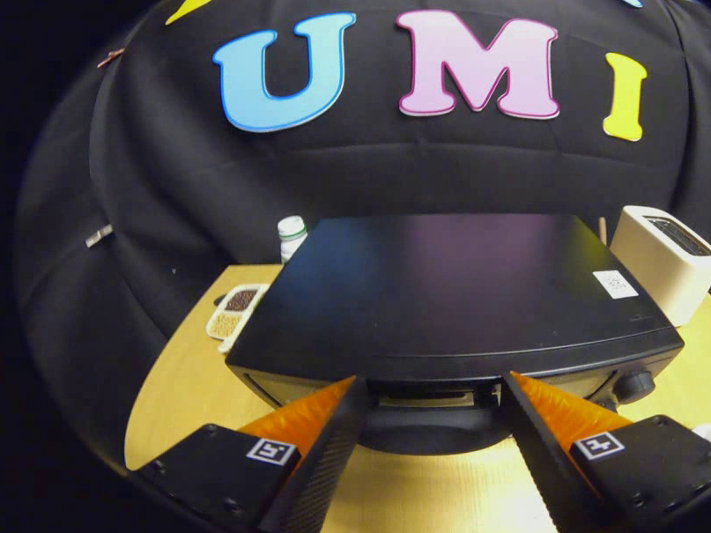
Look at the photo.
In this photo, of the shallow white tray at <234, 312> and the small white sticker at <615, 285>, the more distant one is the shallow white tray.
Looking through the camera, the round dark knob at <634, 386> is about 4.2 in away.
In camera coordinates, the cream pop-up toaster at <667, 262> has a depth of 9.0 in.
Point <317, 185> appears at a camera distance of 25.4 in.
As the crow flies, the cream pop-up toaster at <667, 262> to the shallow white tray at <234, 312> is 28.4 in.
Of the toaster oven at <446, 296> and point <204, 367>, the lower depth value goes to the toaster oven at <446, 296>.
Point <635, 228> is at a depth of 12.0 in.
A string stretched from the small white sticker at <615, 285> to the round dark knob at <634, 386> would measure 3.7 in.
